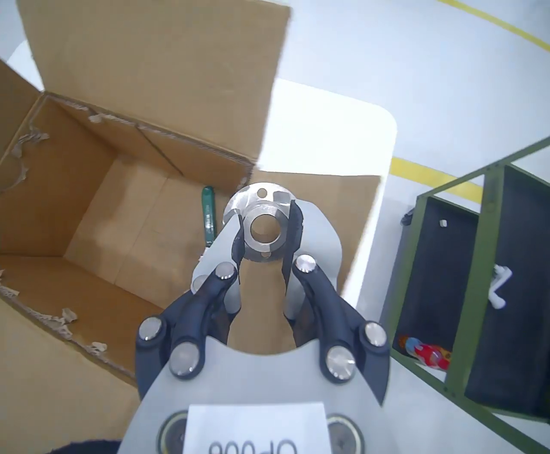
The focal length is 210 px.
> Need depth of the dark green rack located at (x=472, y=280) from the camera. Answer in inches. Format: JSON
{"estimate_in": 20}
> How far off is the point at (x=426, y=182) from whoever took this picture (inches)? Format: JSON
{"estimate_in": 41}
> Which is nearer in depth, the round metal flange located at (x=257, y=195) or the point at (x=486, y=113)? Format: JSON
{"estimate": "round metal flange located at (x=257, y=195)"}
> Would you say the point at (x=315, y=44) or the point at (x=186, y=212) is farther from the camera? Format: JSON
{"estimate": "point at (x=315, y=44)"}
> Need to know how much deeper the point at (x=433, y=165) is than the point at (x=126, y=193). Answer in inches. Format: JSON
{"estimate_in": 26}
